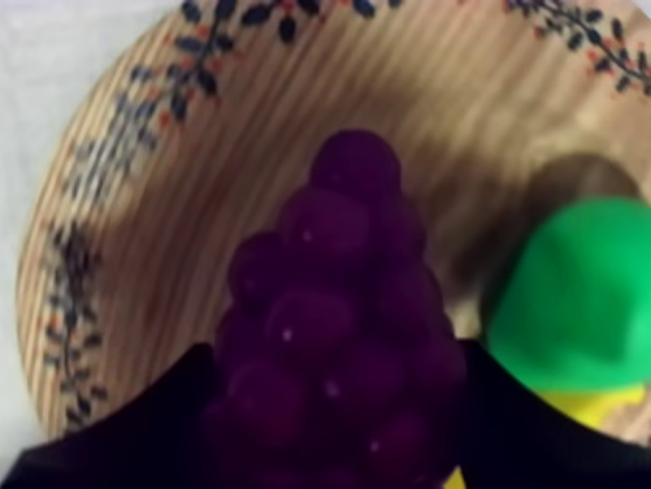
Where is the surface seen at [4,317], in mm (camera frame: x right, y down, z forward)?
(-120, 27, 159)

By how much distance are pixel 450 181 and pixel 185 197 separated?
0.08m

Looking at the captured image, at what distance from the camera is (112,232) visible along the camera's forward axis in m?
0.14

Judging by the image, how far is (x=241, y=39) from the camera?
13.1 cm

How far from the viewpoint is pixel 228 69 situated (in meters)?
0.13

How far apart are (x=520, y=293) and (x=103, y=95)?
0.14 meters

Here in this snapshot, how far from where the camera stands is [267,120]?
141 millimetres

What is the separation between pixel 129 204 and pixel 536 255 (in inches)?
4.82

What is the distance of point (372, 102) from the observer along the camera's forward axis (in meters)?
0.14

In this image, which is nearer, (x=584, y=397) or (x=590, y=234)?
(x=590, y=234)

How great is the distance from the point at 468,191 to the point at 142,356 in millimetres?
122

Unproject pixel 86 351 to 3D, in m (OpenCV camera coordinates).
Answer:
(-0.083, 0.037, 0.157)

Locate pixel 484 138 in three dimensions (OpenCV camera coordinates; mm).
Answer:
(50, -33, 151)

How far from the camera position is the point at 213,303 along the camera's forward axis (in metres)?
0.16

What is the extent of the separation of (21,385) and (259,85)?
147 millimetres

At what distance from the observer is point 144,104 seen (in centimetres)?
13.4

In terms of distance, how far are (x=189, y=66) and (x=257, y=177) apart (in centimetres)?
3.8

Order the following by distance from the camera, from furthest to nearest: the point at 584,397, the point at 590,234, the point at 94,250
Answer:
the point at 584,397
the point at 94,250
the point at 590,234

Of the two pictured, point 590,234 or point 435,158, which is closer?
point 590,234

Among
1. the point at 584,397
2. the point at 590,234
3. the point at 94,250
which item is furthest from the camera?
the point at 584,397

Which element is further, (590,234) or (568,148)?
(568,148)

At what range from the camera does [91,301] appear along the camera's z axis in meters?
0.15

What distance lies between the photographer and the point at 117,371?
16.2 centimetres
